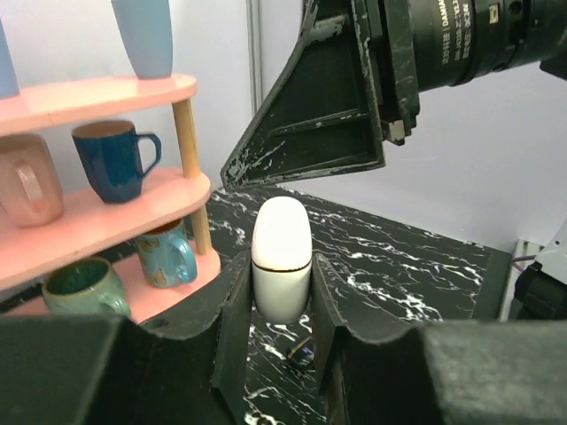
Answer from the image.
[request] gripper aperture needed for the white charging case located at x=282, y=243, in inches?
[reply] 0.8 inches
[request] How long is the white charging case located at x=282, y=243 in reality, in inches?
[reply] 1.9 inches
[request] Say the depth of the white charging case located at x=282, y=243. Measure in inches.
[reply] 4.8 inches
